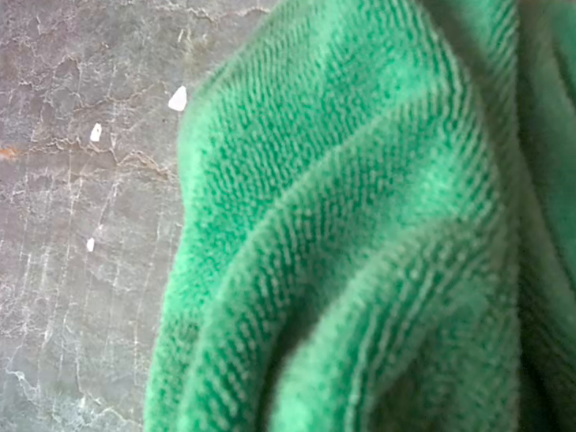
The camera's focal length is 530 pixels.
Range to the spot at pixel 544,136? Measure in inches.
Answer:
4.2 inches
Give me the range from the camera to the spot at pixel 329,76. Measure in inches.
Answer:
4.4 inches
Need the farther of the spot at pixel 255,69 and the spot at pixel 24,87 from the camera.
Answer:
the spot at pixel 24,87
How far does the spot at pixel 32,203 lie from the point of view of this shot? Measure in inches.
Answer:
10.0 inches
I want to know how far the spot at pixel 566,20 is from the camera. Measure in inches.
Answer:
4.4 inches
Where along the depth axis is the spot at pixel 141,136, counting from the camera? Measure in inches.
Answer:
8.4 inches
